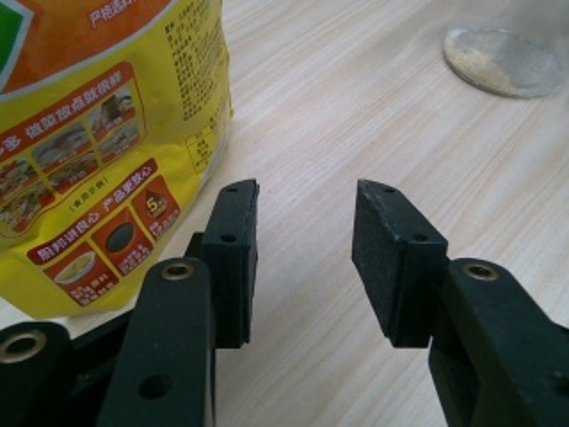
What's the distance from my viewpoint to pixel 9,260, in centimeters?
Its depth is about 11.8 centimeters.

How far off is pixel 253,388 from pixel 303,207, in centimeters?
Looks like 8.6 centimeters.

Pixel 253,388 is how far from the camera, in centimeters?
The camera is 14.6 centimeters from pixel 253,388.

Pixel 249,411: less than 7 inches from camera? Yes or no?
yes

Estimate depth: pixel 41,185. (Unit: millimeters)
Somewhere near 109 millimeters.

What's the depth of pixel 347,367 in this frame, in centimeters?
Approximately 15.1 centimeters.

